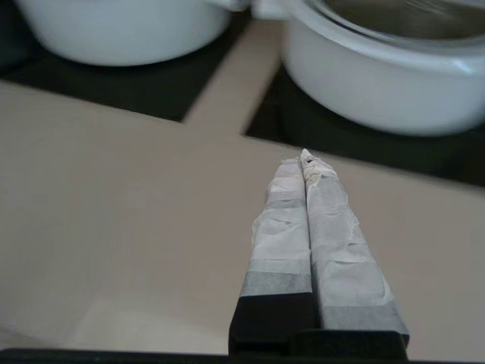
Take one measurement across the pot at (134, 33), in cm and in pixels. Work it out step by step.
Physical size ≈ 27.1 cm
Opposite edges: (35, 33), (221, 33)
Size in the image = 221 − 35 = 186 px
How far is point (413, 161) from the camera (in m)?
0.380
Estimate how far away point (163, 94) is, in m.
0.445
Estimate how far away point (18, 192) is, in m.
0.355
